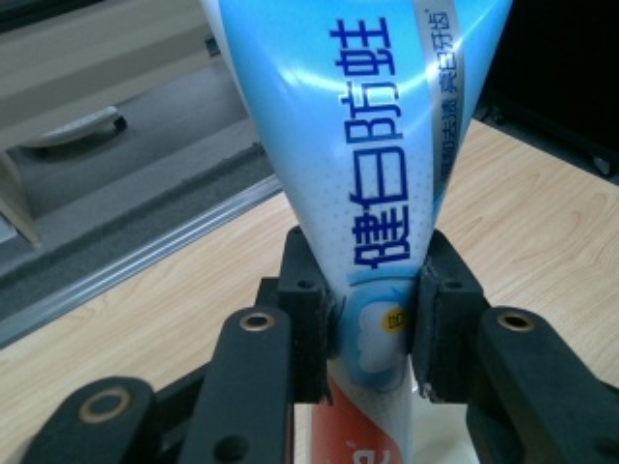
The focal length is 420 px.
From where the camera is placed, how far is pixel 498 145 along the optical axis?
19.77 inches

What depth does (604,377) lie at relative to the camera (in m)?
0.302

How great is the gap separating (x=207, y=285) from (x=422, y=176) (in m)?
0.365

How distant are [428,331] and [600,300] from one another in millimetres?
347

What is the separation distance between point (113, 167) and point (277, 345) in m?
1.772

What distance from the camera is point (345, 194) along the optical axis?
0.079 m

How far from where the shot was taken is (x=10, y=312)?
4.090 feet

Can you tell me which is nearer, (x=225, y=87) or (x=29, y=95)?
(x=29, y=95)

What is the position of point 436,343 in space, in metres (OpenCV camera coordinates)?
(0.024, 0.021, 0.079)

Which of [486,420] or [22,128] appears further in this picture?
[22,128]

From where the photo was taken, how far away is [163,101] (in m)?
1.965

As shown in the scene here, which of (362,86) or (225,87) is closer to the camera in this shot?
(362,86)

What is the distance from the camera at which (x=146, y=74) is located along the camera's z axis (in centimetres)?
133.4

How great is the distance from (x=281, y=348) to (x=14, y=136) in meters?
1.459

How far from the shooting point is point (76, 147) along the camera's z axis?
1780mm

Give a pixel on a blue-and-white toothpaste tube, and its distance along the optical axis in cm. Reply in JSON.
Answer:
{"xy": [364, 145], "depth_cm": 7.7}

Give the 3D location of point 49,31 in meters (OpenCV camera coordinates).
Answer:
(-0.698, -0.539, 1.128)

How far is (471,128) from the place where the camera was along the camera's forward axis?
0.534 m
